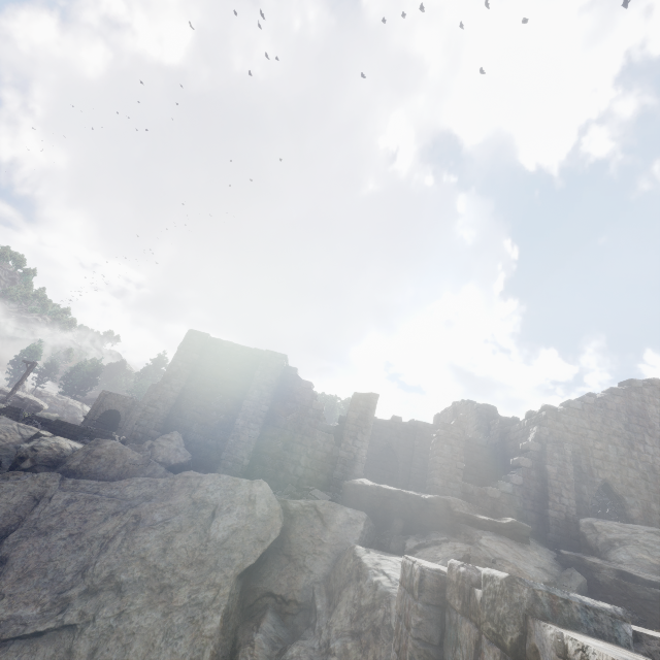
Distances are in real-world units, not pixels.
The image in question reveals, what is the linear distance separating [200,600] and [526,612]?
9292mm

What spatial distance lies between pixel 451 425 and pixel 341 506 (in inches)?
319

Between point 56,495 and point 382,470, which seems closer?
point 56,495

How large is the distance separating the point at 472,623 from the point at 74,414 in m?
63.4

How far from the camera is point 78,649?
7.82m

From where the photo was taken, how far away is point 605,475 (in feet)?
53.9

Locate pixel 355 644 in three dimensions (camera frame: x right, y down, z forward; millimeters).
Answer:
(519, 6453, 6781)

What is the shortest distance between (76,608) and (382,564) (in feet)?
26.1

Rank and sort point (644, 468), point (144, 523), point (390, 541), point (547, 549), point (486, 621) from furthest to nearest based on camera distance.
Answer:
point (644, 468) > point (547, 549) > point (390, 541) > point (144, 523) > point (486, 621)

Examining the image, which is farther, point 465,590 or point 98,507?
point 98,507

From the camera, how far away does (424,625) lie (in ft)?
11.9

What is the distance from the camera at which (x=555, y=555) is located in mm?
12820

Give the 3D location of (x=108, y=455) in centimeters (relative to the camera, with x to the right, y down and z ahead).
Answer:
(-915, 519, 1366)

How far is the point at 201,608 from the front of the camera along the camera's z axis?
831 centimetres

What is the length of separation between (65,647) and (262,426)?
378 inches

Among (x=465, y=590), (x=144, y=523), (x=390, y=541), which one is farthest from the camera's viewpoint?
(x=390, y=541)

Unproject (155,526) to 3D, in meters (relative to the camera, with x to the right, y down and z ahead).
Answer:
(-5.41, 6.08, 10.21)

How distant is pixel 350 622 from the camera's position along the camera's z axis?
7293 mm

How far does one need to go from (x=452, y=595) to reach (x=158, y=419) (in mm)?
16468

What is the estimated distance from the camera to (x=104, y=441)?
1435cm

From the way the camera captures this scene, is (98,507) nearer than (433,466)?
Yes

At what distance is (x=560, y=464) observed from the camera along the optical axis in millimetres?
16234

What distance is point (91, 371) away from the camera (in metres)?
69.8
